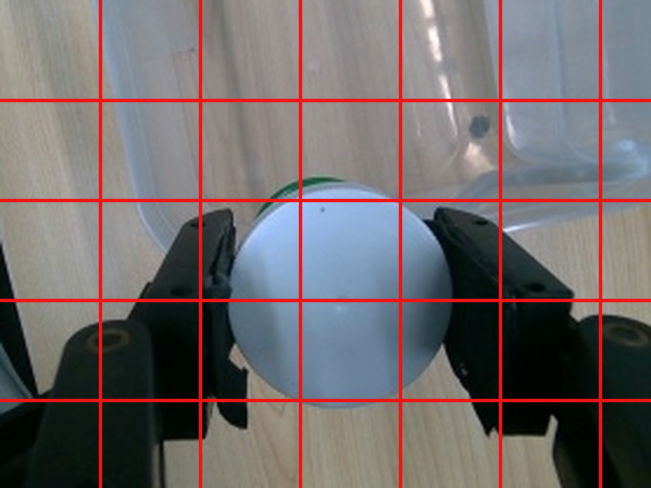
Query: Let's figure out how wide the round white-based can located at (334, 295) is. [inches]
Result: 1.5 in
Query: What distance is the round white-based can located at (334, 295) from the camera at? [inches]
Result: 3.3 in
